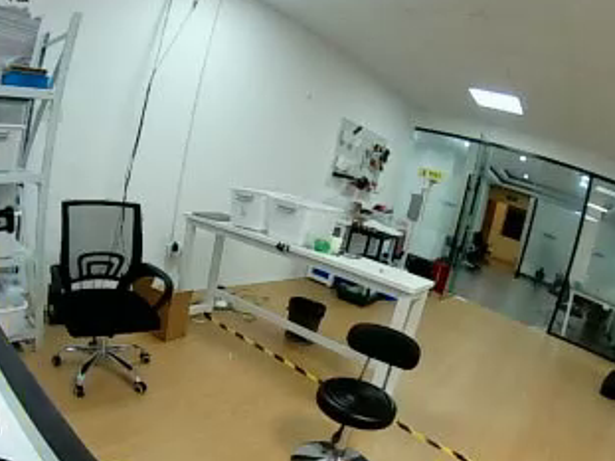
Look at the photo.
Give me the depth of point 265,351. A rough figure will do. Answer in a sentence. The estimated depth of point 265,351 from the camera is 9 ft.
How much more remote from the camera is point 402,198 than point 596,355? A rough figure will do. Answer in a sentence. The depth of point 402,198 exceeds that of point 596,355 by 5 ft.
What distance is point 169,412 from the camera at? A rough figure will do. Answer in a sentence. The depth of point 169,412 is 6 ft.
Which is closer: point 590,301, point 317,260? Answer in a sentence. Between point 590,301 and point 317,260, the lens is nearest to point 317,260.
